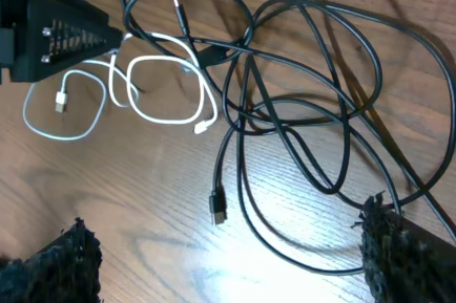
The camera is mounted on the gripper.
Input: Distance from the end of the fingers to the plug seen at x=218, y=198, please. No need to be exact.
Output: The fingertips are 26 centimetres from the plug seen at x=218, y=198.
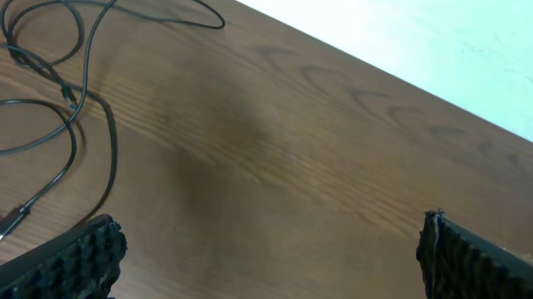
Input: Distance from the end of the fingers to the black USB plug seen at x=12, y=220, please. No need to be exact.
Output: The fingertips are 40 centimetres from the black USB plug seen at x=12, y=220.
